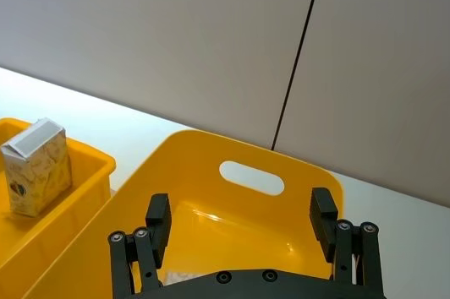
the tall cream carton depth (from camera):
35.5 cm.
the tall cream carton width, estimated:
7.1 cm.
